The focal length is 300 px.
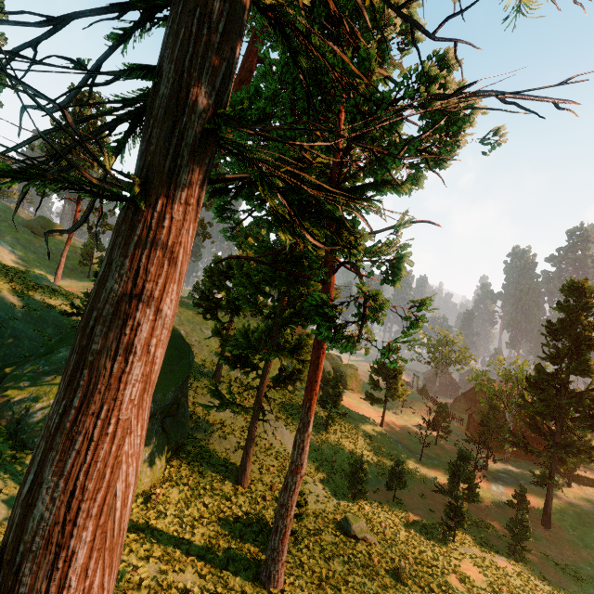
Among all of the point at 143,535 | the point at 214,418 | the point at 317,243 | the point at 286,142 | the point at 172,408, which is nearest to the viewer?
the point at 286,142

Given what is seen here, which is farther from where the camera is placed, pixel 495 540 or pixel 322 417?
pixel 322 417

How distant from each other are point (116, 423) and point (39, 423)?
41.2 ft

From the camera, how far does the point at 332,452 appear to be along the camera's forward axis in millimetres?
29266

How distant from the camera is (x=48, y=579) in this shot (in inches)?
164

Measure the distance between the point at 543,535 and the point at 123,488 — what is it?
4006cm

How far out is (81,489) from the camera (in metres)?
4.38

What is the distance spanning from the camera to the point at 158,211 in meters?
4.91

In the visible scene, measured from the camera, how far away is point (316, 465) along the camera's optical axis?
85.8ft

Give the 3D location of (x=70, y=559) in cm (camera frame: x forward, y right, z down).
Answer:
(429, -328, 379)

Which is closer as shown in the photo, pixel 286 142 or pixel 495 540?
pixel 286 142

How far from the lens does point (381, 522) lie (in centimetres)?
2103

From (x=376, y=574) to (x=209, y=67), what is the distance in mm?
21639

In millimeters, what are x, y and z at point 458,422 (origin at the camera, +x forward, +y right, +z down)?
(54875, 29924, 23236)

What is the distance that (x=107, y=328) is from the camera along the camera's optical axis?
15.2 ft

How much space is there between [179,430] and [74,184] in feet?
55.0

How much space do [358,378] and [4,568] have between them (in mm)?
56868

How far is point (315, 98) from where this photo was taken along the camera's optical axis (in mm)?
9570

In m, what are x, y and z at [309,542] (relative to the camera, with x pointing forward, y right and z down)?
(15.83, 0.67, 13.08)

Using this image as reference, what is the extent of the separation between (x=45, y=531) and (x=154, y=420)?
13.1 metres

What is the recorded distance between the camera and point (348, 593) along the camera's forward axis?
1309cm

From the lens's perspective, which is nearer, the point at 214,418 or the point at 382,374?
the point at 214,418

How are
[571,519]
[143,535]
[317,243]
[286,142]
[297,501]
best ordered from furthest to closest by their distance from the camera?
1. [571,519]
2. [297,501]
3. [143,535]
4. [317,243]
5. [286,142]
